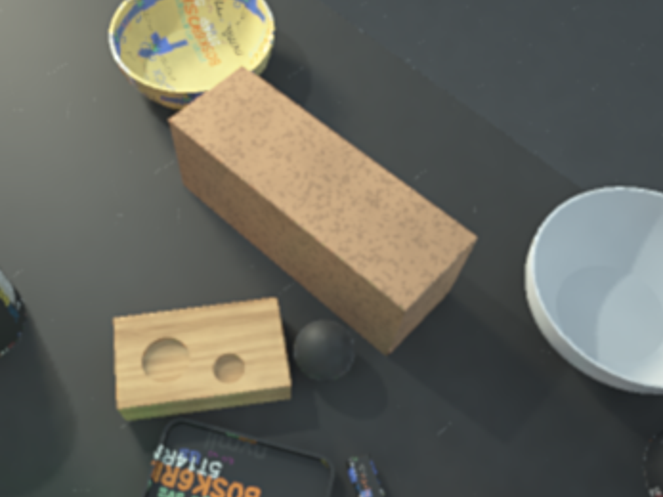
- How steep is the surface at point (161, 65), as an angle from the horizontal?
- around 0 degrees
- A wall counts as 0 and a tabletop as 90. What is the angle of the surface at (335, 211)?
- around 90 degrees
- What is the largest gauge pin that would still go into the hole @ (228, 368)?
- around 2.2 centimeters
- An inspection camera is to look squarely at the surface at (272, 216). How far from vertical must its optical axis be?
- around 89 degrees
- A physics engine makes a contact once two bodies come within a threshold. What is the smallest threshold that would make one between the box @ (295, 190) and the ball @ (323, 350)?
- around 1.4 centimeters
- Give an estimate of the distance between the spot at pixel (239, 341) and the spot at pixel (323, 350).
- around 6.0 centimeters
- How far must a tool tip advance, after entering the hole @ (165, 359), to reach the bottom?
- around 0.5 centimeters
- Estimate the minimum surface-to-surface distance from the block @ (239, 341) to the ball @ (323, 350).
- around 0.7 centimeters
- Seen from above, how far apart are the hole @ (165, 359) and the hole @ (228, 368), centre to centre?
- around 4.4 centimeters
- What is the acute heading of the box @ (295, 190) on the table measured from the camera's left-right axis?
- around 42 degrees
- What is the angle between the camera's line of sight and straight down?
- around 31 degrees
